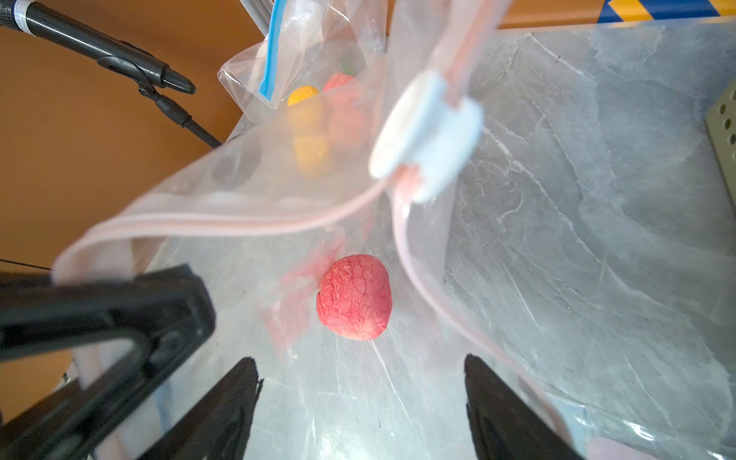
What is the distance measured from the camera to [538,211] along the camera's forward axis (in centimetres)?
27.0

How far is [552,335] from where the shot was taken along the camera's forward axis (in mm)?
230

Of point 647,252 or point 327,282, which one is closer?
point 327,282

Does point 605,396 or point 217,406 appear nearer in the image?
point 217,406

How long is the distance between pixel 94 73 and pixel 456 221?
0.592 m

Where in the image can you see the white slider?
(426, 135)

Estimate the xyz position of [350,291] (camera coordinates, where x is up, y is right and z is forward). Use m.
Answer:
(-0.047, -0.007, 0.192)

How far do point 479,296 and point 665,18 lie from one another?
0.380 metres

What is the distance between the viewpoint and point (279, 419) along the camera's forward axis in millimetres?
299

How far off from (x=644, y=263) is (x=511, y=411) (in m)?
0.259

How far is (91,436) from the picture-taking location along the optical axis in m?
0.053

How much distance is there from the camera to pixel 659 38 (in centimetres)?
28.8

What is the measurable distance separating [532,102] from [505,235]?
0.168m

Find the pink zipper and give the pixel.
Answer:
[239,221]

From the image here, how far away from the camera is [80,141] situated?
16.50 inches

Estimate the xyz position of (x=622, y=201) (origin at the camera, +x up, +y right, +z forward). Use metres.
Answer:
(0.021, 0.251, 0.245)

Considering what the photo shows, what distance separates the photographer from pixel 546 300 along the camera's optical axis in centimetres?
24.1

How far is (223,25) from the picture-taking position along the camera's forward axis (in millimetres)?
541

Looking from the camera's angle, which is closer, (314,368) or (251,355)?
(314,368)
